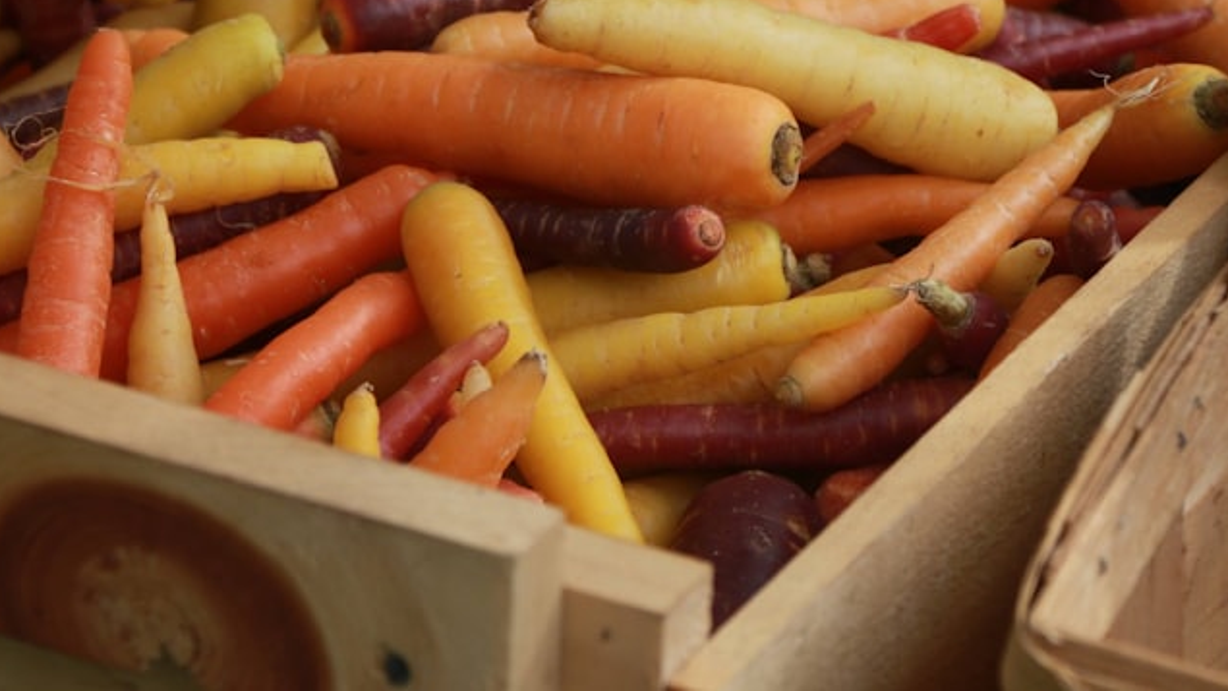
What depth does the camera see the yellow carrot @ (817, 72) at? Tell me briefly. It's about 109.1 cm away.
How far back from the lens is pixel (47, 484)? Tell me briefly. Roughly 90.6 cm from the viewpoint.
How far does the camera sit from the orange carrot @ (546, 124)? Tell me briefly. Looks like 107.1 cm.
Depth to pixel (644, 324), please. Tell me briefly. 105.2 cm, roughly.
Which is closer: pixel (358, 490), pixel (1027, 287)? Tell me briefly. Going with pixel (358, 490).
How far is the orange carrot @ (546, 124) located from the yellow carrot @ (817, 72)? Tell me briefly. 7.4 cm or so.
